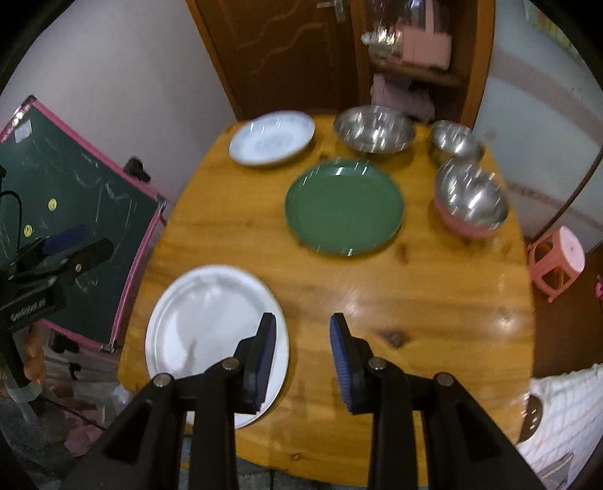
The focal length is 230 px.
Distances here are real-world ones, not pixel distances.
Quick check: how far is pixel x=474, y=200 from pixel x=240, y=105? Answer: Around 1.588m
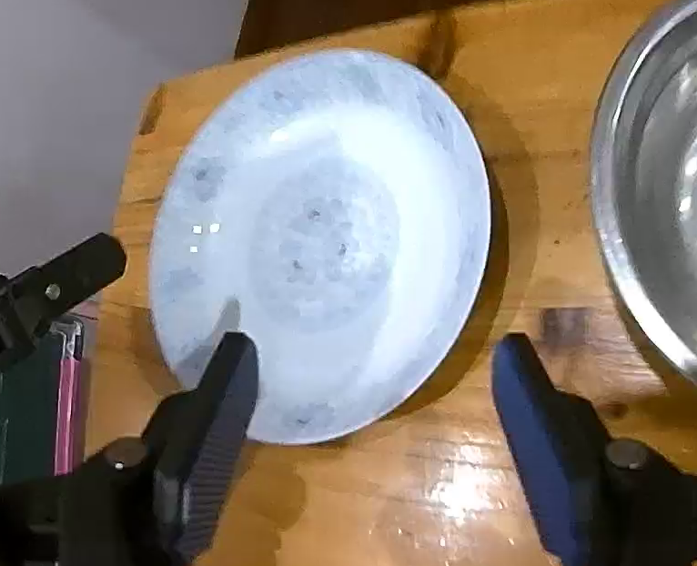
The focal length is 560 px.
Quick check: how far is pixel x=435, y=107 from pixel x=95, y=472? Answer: Around 0.190m
